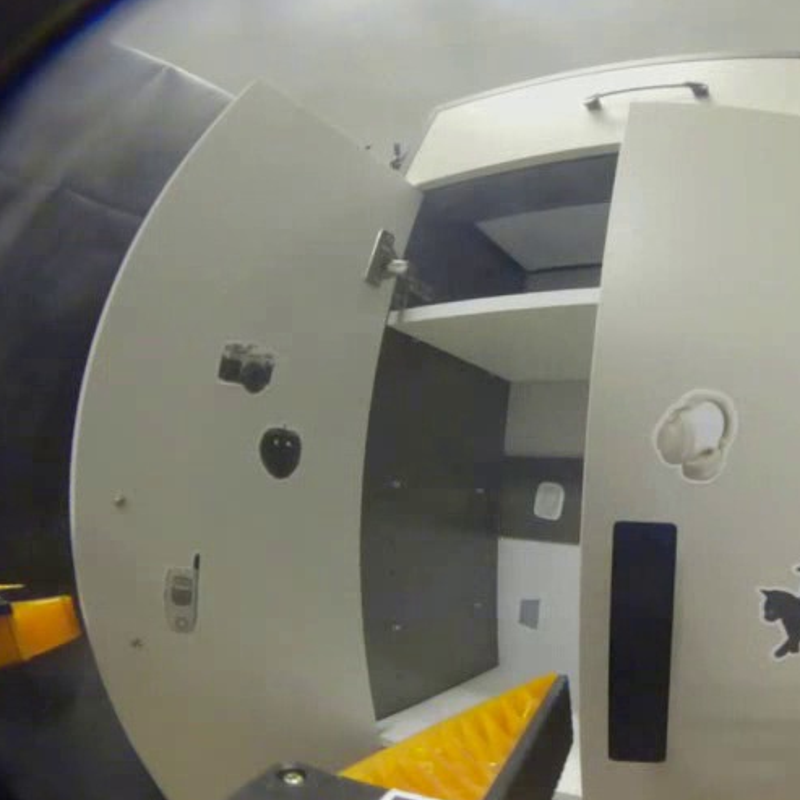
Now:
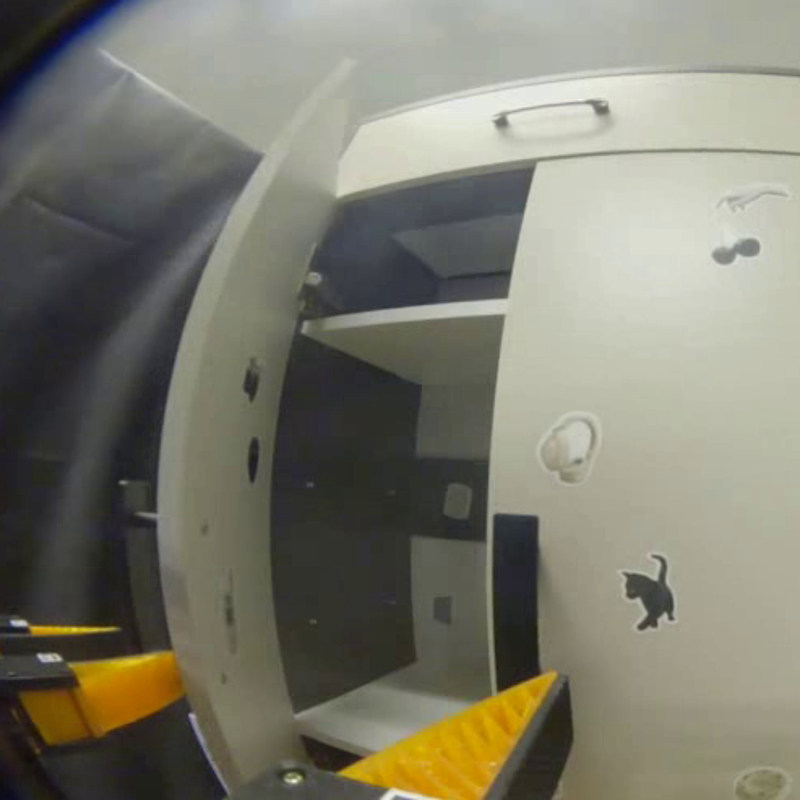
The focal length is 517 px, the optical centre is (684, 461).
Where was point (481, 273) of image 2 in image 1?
[567, 265]
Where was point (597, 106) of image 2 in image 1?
[696, 89]
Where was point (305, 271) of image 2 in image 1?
[387, 260]
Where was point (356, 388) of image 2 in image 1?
[444, 383]
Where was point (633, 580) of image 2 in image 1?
[773, 598]
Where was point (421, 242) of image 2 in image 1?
[504, 232]
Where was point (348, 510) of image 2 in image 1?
[434, 509]
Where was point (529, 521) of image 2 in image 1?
[652, 521]
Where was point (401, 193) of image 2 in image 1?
[490, 177]
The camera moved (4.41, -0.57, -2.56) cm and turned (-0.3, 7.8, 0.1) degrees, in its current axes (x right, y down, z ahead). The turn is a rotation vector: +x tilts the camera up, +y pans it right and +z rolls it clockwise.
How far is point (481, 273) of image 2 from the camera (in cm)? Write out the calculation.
In image 1: (567, 265)
Lens distortion: too large to triangulate
Estimated depth: about 64.1 cm
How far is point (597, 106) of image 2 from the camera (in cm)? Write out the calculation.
In image 1: (696, 89)
Lens distortion: too large to triangulate
Estimated depth: about 38.0 cm
